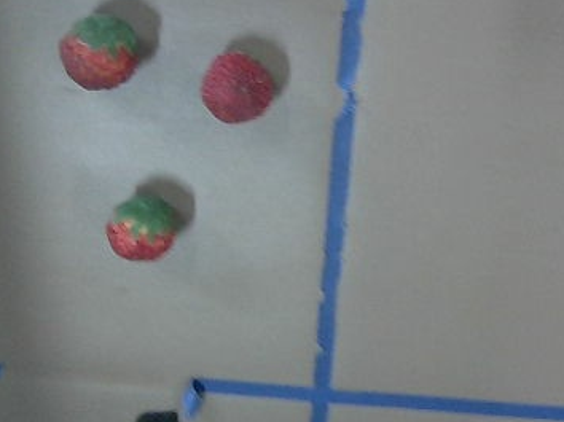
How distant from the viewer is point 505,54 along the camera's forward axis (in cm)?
31.8

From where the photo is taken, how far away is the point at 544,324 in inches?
14.73

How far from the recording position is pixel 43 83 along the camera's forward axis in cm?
35.1

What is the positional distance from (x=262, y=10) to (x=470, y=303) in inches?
7.03

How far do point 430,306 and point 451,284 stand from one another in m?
0.017

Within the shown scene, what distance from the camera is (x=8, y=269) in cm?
39.7

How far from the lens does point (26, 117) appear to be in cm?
35.9

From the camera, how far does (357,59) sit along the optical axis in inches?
12.90

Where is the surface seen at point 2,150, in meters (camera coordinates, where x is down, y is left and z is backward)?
(-0.030, 0.134, -0.368)

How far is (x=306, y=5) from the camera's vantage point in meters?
0.320

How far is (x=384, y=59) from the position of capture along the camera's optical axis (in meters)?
0.326

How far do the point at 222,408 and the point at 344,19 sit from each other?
0.738 ft

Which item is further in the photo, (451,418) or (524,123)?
(451,418)

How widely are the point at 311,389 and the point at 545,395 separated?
0.125m

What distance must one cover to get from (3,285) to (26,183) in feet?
0.203

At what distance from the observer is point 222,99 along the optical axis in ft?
1.031

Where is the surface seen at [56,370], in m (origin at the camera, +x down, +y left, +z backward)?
(0.086, 0.122, -0.422)

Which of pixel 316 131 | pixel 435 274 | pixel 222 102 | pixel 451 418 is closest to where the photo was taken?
pixel 222 102

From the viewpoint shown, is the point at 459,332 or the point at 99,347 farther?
the point at 99,347

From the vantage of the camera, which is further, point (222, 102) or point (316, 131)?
point (316, 131)

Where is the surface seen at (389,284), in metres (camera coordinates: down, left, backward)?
(0.037, -0.054, -0.375)

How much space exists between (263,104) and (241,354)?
148 millimetres

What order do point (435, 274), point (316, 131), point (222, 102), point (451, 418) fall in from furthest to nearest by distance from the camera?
point (451, 418) → point (435, 274) → point (316, 131) → point (222, 102)
